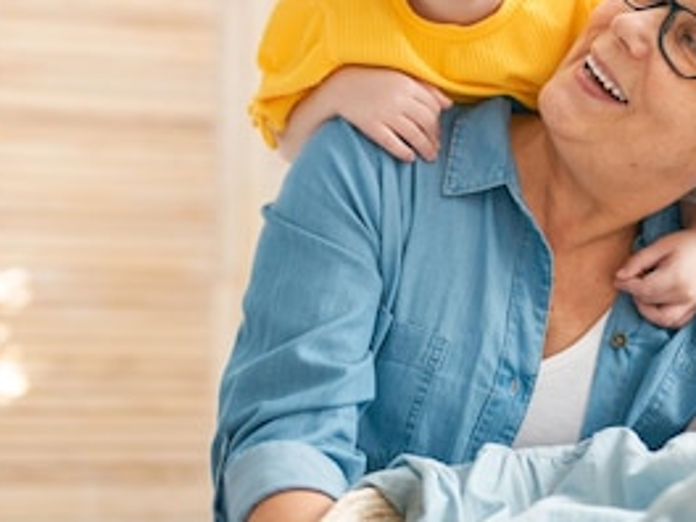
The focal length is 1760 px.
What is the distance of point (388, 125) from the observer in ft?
4.78

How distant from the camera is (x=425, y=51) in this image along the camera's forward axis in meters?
1.59

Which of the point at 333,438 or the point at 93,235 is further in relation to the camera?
the point at 93,235

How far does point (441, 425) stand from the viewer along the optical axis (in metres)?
1.42

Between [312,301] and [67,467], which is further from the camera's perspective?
[67,467]

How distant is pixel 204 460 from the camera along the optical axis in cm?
356

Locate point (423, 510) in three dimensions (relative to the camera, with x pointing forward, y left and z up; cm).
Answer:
(125, -5, -18)

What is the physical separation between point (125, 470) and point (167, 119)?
70cm

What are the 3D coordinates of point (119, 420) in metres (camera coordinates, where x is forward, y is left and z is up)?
(3.49, 0.45, -0.31)

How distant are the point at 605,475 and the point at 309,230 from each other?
303 millimetres

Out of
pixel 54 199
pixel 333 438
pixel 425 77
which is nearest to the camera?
pixel 333 438

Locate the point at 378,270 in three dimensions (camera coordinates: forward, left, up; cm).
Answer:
(141, -2, -1)

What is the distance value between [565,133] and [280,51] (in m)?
0.37

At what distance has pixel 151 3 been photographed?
3.51 m

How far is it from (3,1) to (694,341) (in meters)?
2.21

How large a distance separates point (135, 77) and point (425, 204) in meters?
2.12

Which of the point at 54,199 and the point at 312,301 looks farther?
the point at 54,199

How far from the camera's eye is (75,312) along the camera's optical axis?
11.3 feet

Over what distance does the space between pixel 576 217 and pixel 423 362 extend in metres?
0.19

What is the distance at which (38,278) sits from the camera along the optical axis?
3435 millimetres

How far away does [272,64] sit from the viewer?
1674mm

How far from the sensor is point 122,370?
3493 millimetres

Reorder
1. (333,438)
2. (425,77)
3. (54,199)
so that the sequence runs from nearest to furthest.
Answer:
(333,438)
(425,77)
(54,199)
